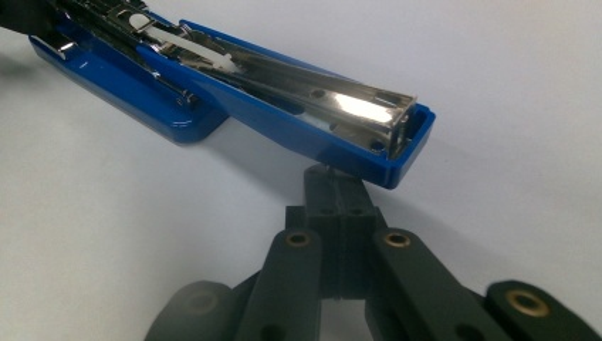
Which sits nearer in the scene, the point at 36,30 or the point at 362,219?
the point at 362,219

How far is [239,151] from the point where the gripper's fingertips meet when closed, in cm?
4.2

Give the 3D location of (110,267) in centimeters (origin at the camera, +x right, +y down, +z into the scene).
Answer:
(-6.6, 3.4, 10.6)

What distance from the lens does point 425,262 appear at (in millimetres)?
60

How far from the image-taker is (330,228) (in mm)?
73

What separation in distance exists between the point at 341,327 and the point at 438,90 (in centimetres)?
11.6

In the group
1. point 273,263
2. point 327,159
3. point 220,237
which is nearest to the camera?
point 273,263

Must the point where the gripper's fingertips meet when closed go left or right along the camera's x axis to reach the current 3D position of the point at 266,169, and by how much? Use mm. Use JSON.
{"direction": "left", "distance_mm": 23}

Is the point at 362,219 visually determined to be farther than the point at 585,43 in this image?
No

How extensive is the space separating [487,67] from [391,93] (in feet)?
0.327

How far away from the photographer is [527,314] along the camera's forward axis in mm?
48

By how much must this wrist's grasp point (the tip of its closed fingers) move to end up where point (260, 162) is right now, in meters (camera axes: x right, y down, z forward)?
(-0.025, -0.010, 0.015)

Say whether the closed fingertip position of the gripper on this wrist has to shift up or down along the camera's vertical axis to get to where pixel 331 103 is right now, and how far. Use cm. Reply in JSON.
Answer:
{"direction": "up", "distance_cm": 2.7}

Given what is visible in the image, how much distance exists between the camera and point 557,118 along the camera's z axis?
0.445ft

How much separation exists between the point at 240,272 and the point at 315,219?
45 millimetres

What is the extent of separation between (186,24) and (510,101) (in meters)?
0.149

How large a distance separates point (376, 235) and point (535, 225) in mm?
80

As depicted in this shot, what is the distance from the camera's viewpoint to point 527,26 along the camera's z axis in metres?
0.173

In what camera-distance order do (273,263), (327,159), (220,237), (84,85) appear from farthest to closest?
1. (84,85)
2. (220,237)
3. (327,159)
4. (273,263)

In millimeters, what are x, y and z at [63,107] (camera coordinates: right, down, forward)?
(-116, -31, 149)

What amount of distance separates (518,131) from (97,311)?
0.575 ft

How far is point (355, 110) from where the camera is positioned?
9.0 cm

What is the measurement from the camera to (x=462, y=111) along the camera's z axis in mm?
140

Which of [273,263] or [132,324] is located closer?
[273,263]

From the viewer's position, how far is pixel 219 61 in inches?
4.51

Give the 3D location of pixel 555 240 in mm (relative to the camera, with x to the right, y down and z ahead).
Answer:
(89, 25, 106)

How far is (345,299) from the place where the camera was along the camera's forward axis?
7.4 centimetres
